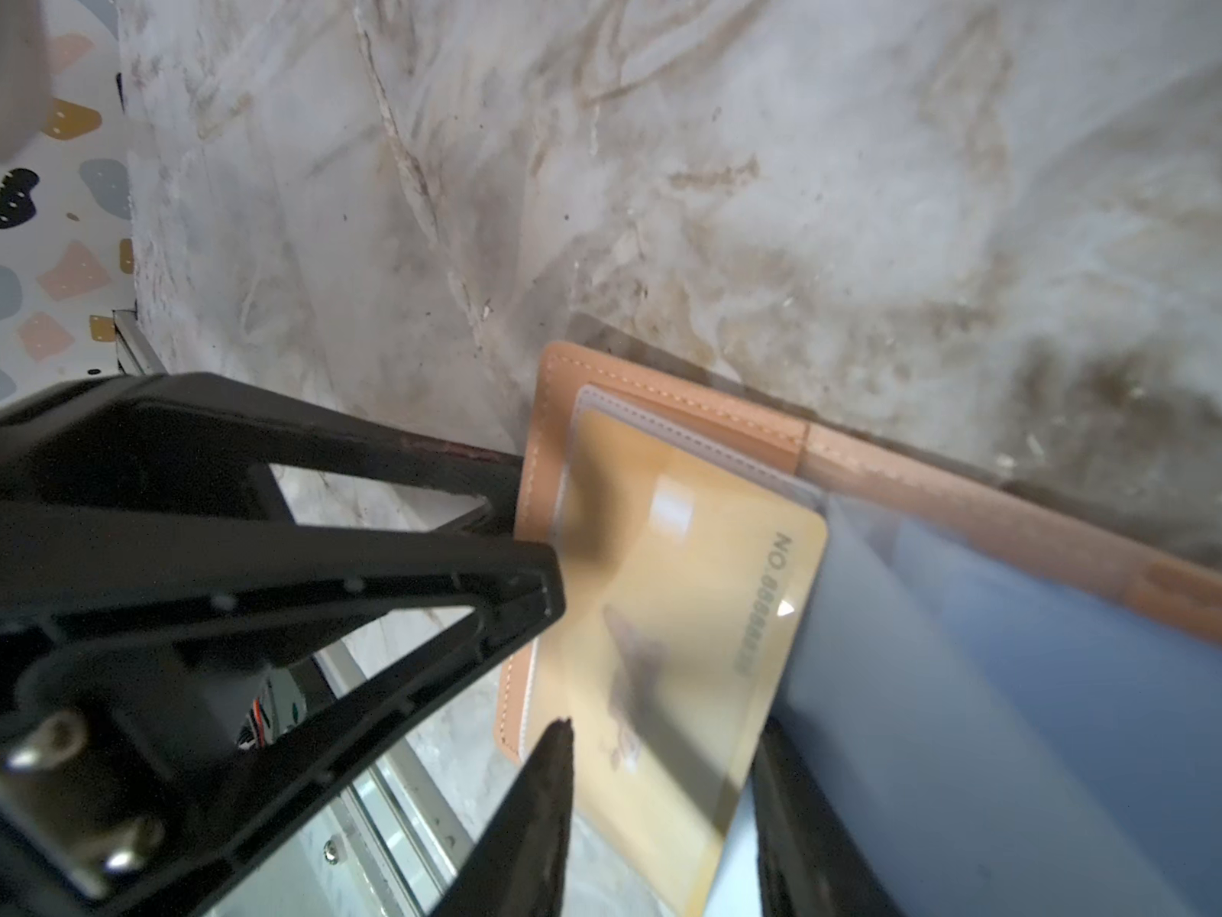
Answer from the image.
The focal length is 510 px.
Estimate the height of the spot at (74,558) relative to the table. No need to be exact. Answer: 8 cm.
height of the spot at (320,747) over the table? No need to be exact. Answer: 6 cm.
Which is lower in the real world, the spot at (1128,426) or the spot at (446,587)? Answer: The spot at (1128,426).
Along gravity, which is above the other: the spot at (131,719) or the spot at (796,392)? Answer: The spot at (131,719).
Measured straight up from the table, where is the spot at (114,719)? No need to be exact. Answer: 8 cm.
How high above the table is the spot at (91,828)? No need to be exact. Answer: 8 cm.
